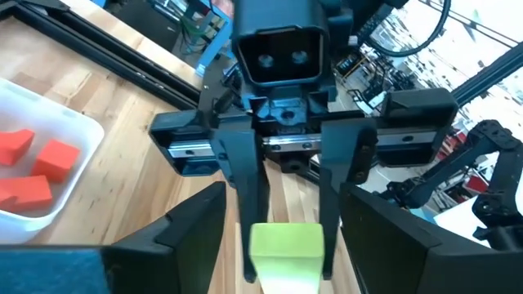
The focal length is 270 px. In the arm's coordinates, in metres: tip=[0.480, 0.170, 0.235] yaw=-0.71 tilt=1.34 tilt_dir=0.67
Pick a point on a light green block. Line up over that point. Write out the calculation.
Light green block: at (286, 253)
Going straight down, the gripper lands at: (244, 231)
Error right in the image ≈ 0.019 m
Error up in the image ≈ -0.007 m
Image right, in the arm's axes = (cos(yaw), sin(yaw)) = (cos(-0.71), sin(-0.71)) = (0.758, -0.652)
Image up, in the arm's axes = (-sin(yaw), cos(yaw)) = (0.652, 0.758)
Move = error right × image right + error up × image up = 0.019 × (0.758, -0.652) + (-0.007) × (0.652, 0.758) = (0.010, -0.018) m
New position = tip + move = (0.480, 0.170) + (0.010, -0.018) = (0.490, 0.152) m
Distance to move = √(0.010² + (-0.018)²) = 0.021 m
Lined up to begin with (within 0.02 m)? 0.021 ≥ 0.02, so no
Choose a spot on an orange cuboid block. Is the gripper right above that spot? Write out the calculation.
Orange cuboid block: at (57, 156)
Going straight down, the gripper lands at: (244, 231)
Error right in the image ≈ -0.123 m
Error up in the image ≈ 0.142 m
Image right, in the arm's axes = (cos(yaw), sin(yaw)) = (cos(-0.71), sin(-0.71)) = (0.758, -0.652)
Image up, in the arm's axes = (-sin(yaw), cos(yaw)) = (0.652, 0.758)
Move = error right × image right + error up × image up = -0.123 × (0.758, -0.652) + 0.142 × (0.652, 0.758) = (-0.001, 0.188) m
New position = tip + move = (0.480, 0.170) + (-0.001, 0.188) = (0.479, 0.358) m
Distance to move = √((-0.001)² + 0.188²) = 0.188 m
Lined up (within 0.02 m)? 0.188 ≥ 0.02, so no
